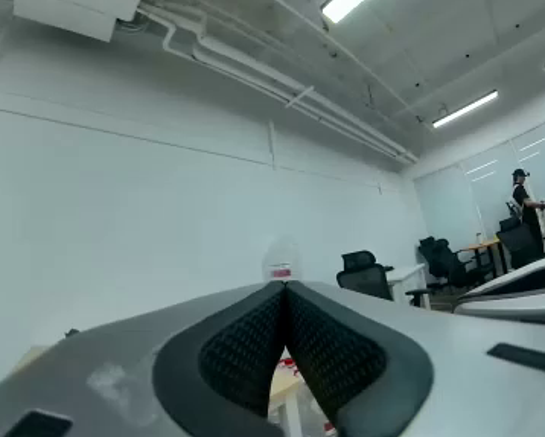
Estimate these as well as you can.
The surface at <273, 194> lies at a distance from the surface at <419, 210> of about 3.9 m.
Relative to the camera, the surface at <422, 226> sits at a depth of 4.5 m.
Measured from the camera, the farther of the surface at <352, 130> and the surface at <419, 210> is the surface at <419, 210>.
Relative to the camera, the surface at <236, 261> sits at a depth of 1.8 m.
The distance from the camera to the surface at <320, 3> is 1.7 m.
